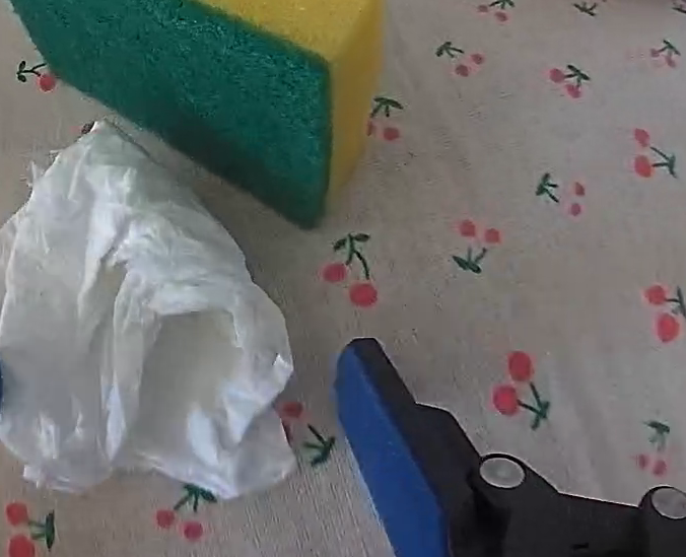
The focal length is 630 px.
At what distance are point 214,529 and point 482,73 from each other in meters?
0.13

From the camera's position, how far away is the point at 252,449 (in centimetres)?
12.4

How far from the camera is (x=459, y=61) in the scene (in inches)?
6.26

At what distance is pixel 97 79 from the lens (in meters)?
0.13

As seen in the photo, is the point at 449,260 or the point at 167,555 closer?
the point at 167,555

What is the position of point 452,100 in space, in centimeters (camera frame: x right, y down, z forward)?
(2.9, -4.4, 15.5)

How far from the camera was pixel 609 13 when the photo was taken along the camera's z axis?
169 mm

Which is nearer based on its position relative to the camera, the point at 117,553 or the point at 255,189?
the point at 117,553

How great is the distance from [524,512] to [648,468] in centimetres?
7.1

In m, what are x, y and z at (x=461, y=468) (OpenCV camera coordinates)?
(0.018, 0.027, 0.086)

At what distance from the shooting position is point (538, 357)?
13.6 cm

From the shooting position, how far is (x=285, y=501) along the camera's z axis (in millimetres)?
123

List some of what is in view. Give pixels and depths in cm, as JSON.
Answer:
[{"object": "cherry-print tablecloth", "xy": [623, 440], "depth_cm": 13.1}, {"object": "crumpled white tissue", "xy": [126, 339], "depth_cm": 11.5}, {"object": "yellow-green sponge", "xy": [198, 24], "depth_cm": 9.1}]

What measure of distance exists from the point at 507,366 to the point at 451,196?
1.63 inches

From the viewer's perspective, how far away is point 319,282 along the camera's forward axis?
13.7 cm

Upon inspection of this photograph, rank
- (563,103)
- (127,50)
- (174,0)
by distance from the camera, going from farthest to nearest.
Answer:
(563,103) > (127,50) > (174,0)

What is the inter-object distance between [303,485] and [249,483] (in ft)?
0.04

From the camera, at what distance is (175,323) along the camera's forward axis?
4.80 inches
